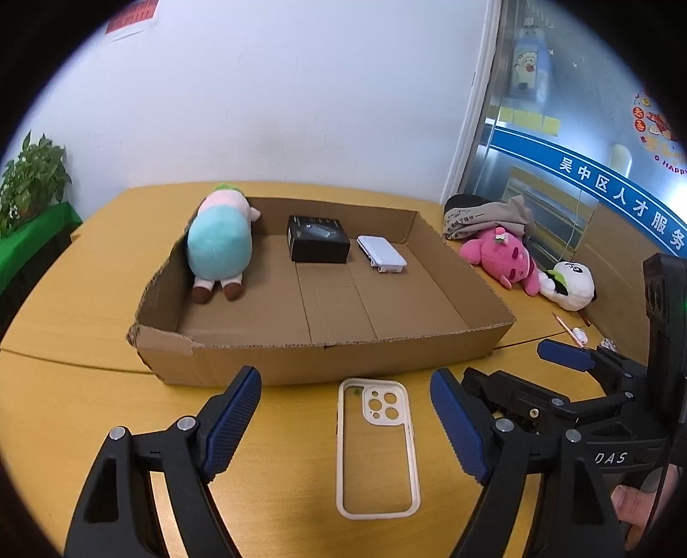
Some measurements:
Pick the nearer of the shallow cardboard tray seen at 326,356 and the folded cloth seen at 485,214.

shallow cardboard tray

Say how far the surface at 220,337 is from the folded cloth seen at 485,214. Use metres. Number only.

0.672

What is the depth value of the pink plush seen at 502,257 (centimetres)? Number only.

50.4

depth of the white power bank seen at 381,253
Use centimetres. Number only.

46.0

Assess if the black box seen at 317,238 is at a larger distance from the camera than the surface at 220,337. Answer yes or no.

yes

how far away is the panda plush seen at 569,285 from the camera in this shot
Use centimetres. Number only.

48.5

